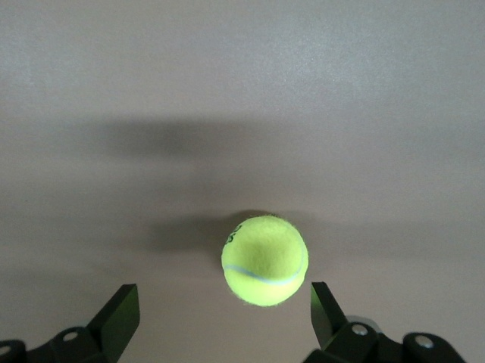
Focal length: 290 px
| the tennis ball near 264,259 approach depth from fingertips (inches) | 2 |
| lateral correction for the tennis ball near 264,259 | right |
